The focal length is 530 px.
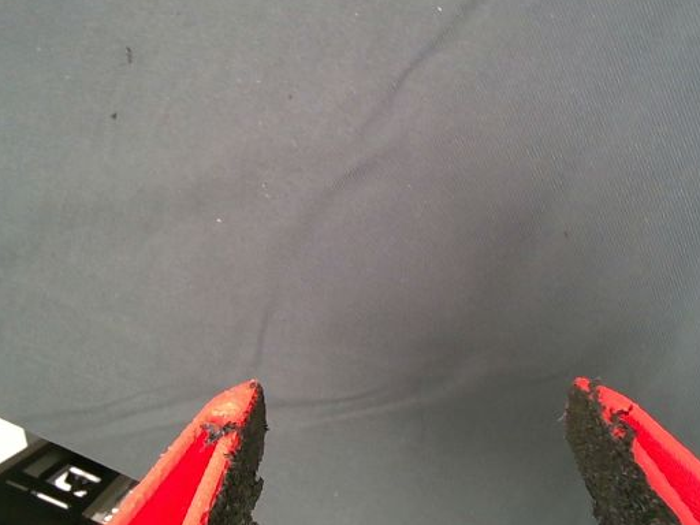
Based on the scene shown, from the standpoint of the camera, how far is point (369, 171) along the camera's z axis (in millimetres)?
203

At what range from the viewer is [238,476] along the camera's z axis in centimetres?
7.7

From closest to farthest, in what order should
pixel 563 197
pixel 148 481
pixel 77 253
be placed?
1. pixel 148 481
2. pixel 563 197
3. pixel 77 253

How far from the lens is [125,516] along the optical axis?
0.210ft

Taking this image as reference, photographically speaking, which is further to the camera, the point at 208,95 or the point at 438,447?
the point at 438,447

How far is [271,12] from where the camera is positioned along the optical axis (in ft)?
0.631

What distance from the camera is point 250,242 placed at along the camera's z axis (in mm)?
215

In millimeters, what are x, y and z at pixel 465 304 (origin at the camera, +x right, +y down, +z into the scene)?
(47, 17, 213)

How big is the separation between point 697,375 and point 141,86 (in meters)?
0.251

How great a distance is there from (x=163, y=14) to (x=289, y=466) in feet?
0.634

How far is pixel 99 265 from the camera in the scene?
223mm

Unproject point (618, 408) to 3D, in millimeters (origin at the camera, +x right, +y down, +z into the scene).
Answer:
(42, 23, 80)

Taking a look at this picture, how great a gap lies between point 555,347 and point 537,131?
0.287 feet

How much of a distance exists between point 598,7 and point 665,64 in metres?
0.032

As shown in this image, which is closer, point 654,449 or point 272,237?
point 654,449

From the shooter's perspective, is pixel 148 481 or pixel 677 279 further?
pixel 677 279

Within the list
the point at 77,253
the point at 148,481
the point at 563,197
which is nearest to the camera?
the point at 148,481

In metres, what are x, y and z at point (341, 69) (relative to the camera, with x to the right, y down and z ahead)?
(-0.003, -0.071, 0.195)

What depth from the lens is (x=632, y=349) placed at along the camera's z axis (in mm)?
211

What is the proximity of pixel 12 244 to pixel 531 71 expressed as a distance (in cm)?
21.8

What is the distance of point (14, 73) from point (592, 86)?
0.217m

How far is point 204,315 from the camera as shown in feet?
0.736

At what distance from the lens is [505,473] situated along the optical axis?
23.0 cm
